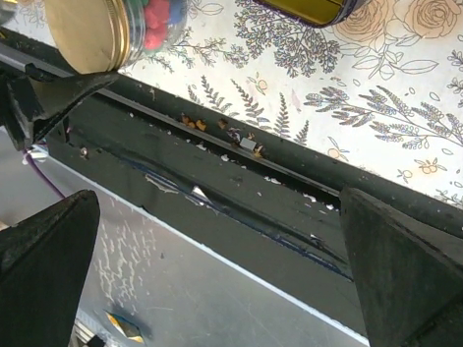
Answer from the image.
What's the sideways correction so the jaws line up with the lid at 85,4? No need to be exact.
For the lid at 85,4: 9 centimeters left.
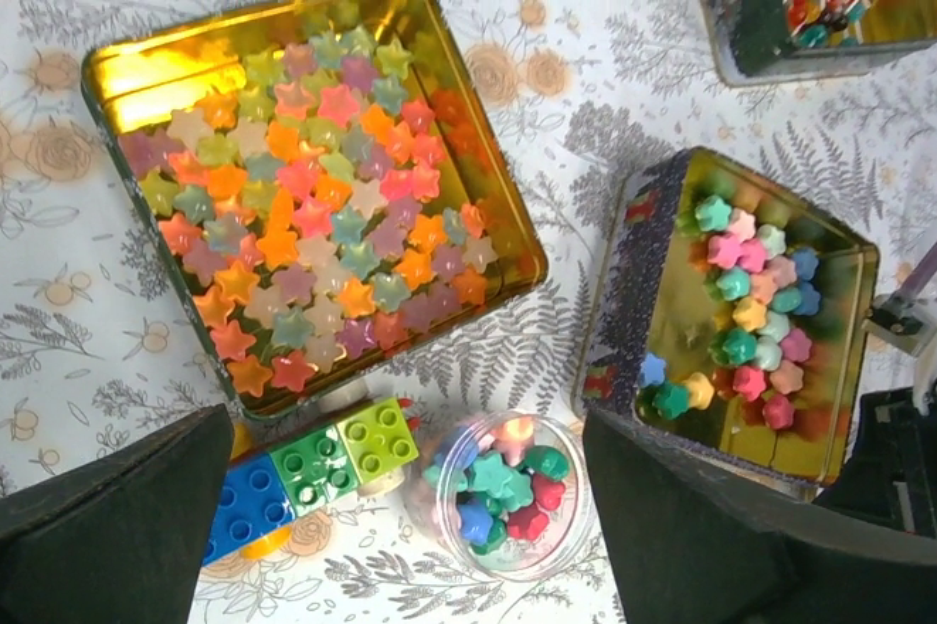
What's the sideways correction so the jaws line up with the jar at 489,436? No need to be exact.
For the jar at 489,436: 4 centimeters right.
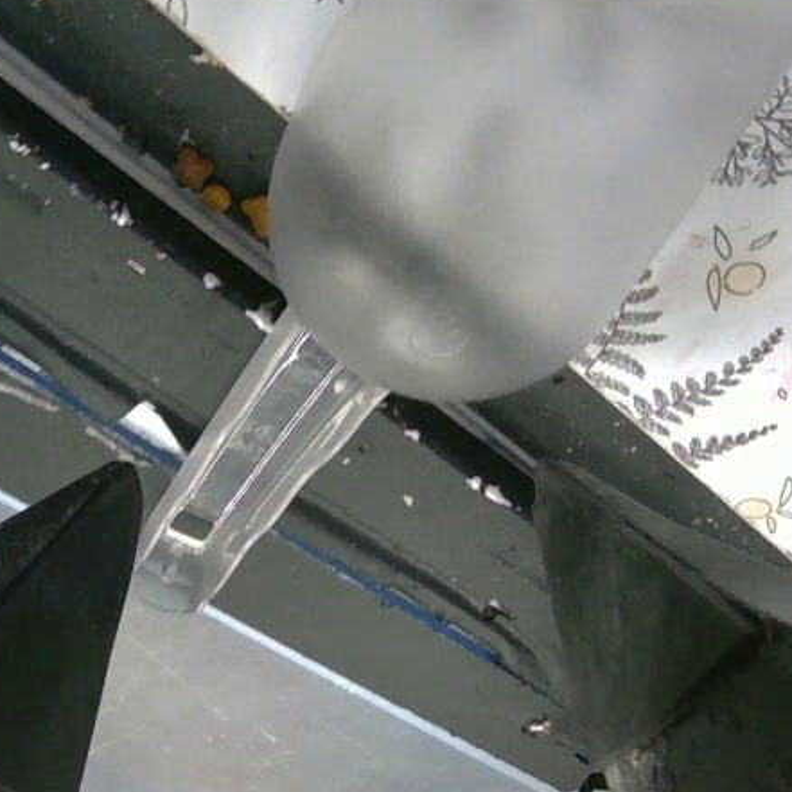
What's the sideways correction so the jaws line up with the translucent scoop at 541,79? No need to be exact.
For the translucent scoop at 541,79: 3 centimeters right.
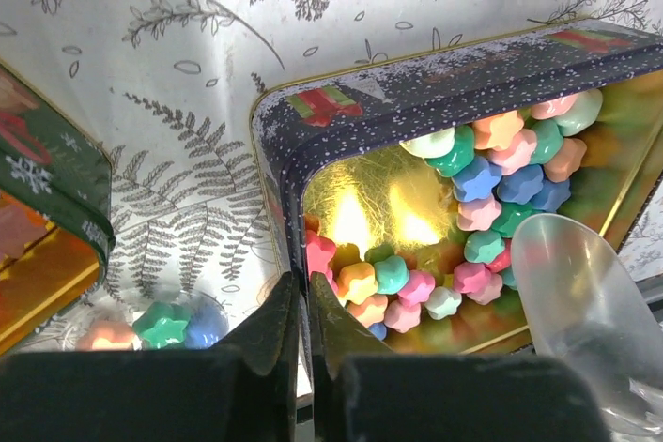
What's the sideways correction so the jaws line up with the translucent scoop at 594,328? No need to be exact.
For the translucent scoop at 594,328: 15 centimeters right.
